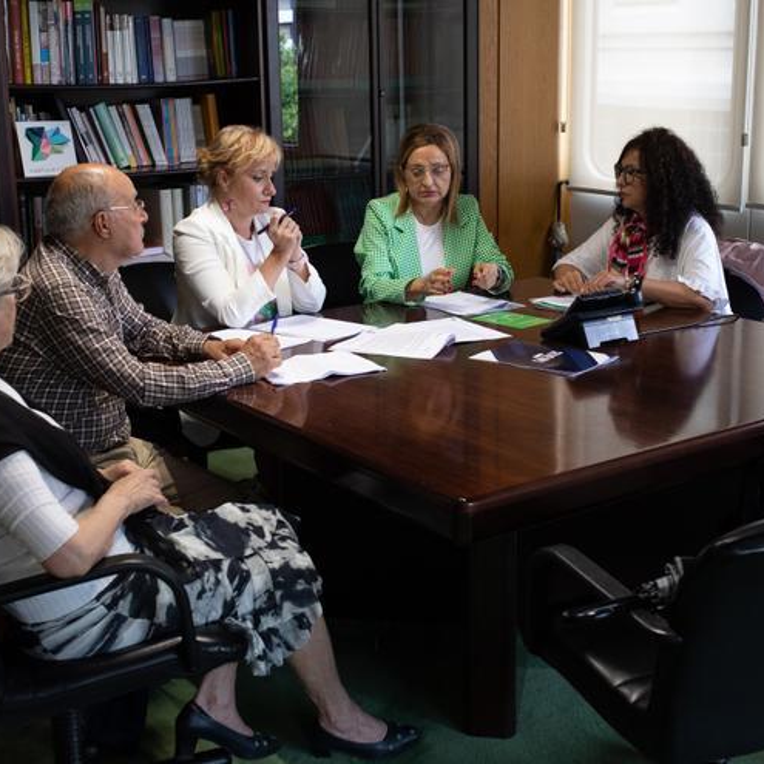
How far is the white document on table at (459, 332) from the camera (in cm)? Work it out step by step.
Edges: (409, 323), (510, 336)
Actual span: about 26.4 cm
Apparent span = sqrt((510 - 409)^2 + (336 - 323)^2) = 102 px
Focal length: about 1210 px
Depth = focal length * actual span / apparent span = 1210 * 26.4 / 102 = 313.2 cm
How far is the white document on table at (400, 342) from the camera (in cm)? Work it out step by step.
Edges: (331, 348), (454, 338)
Actual span: about 30.5 cm
Apparent span = sqrt((454 - 331)^2 + (348 - 338)^2) = 123 px
Depth = focal length * actual span / apparent span = 1210 * 30.5 / 123 = 300.0 cm
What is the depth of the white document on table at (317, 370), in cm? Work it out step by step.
Edges: (264, 378), (375, 362)
Actual span: about 25.2 cm
Apparent span = sqrt((375 - 264)^2 + (378 - 362)^2) = 112 px
Depth = focal length * actual span / apparent span = 1210 * 25.2 / 112 = 272.2 cm
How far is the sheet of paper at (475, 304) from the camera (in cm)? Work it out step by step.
Edges: (421, 304), (516, 304)
Actual span: about 27.6 cm
Apparent span = 516 - 421 = 95 px
Depth = focal length * actual span / apparent span = 1210 * 27.6 / 95 = 351.5 cm
